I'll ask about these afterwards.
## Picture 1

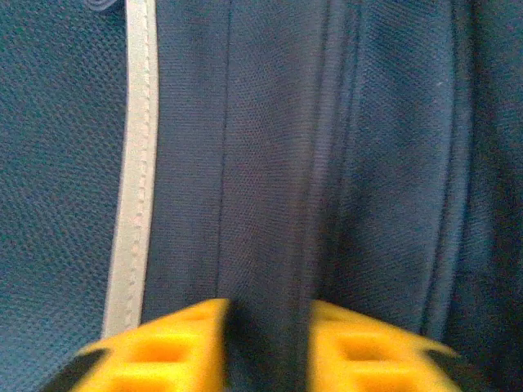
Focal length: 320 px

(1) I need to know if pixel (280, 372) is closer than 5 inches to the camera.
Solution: Yes
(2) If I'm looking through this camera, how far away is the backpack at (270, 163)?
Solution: Approximately 3.9 inches
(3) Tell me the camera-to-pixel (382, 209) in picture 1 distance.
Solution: Approximately 4.0 inches
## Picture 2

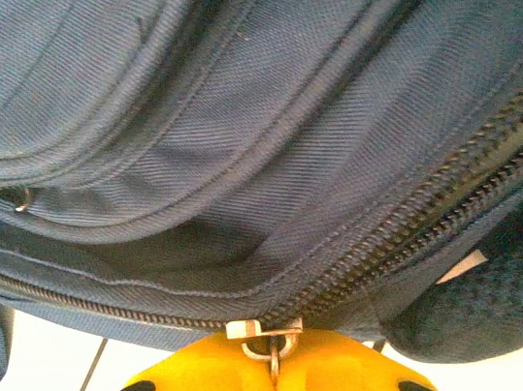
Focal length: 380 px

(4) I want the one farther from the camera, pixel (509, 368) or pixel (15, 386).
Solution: Pixel (15, 386)
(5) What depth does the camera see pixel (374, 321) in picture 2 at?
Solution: Approximately 4.0 inches
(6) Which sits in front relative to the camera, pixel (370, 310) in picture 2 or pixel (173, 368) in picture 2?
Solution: Pixel (173, 368) in picture 2
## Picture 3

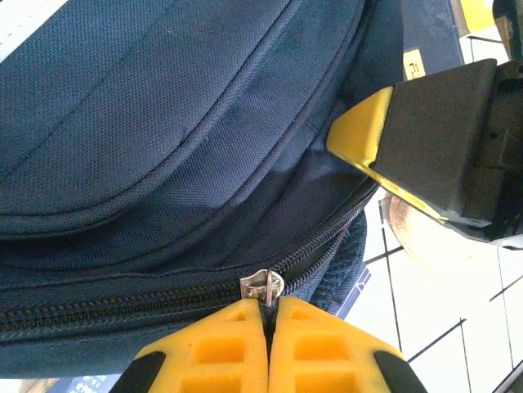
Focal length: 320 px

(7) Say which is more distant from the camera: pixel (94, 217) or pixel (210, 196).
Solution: Pixel (210, 196)
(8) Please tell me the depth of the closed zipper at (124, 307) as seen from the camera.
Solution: Approximately 3.9 inches
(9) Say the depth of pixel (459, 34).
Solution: Approximately 13.2 inches
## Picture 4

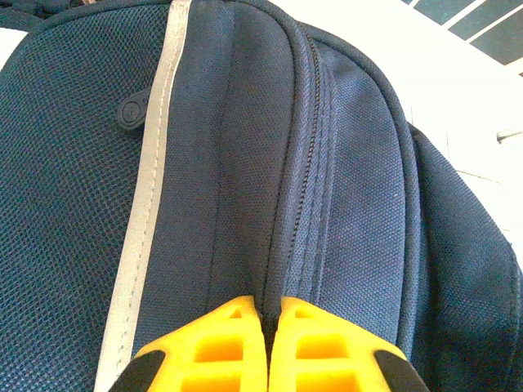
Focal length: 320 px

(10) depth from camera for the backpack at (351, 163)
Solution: Approximately 4.8 inches
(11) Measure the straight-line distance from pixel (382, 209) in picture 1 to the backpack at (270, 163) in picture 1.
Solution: Approximately 1.5 inches
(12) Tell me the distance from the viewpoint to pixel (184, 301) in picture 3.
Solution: Approximately 4.2 inches
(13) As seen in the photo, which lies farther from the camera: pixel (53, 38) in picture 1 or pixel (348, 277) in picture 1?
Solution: Pixel (53, 38) in picture 1
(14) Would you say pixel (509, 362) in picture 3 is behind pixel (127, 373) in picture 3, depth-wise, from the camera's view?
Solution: Yes
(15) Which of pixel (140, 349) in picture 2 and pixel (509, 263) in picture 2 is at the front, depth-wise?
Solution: Pixel (509, 263) in picture 2
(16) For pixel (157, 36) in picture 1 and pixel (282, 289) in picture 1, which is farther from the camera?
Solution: Pixel (157, 36) in picture 1
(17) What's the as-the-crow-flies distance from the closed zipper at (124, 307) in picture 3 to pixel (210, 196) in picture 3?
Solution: Approximately 2.1 inches
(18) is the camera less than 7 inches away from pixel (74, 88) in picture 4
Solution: Yes
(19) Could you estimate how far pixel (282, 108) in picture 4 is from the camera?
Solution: Approximately 3.9 inches
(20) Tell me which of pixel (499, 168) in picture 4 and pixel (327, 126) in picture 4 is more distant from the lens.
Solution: Pixel (499, 168) in picture 4
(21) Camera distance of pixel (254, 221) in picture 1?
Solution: Approximately 4.1 inches
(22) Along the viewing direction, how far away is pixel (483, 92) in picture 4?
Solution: Approximately 22.7 inches
